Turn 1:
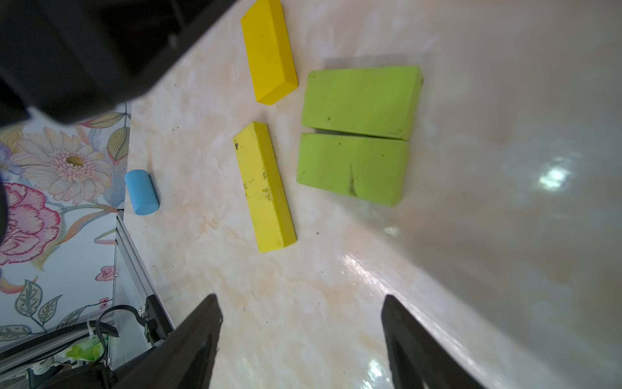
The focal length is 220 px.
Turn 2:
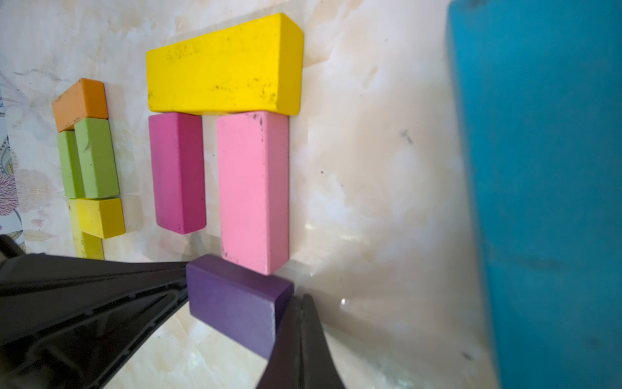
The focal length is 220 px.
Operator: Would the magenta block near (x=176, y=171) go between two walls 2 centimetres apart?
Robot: No.
